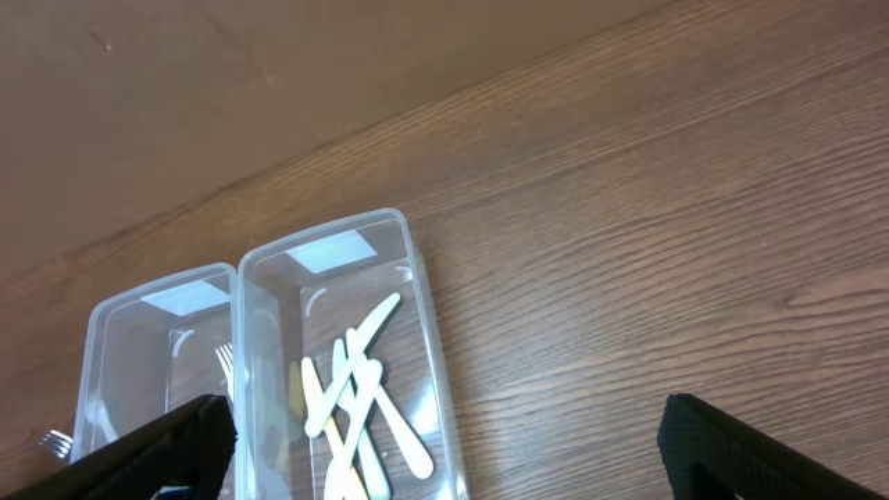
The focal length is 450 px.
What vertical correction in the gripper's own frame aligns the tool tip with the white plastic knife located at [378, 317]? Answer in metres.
down 0.205 m
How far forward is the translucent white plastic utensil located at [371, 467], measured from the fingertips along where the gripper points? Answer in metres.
around 0.241 m
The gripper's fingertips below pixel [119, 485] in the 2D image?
no
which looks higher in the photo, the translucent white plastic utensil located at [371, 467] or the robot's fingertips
the robot's fingertips
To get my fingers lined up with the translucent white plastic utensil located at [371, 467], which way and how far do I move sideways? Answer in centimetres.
left 7.0 cm
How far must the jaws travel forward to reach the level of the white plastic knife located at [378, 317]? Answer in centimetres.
around 34.9 cm
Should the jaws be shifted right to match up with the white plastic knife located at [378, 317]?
no
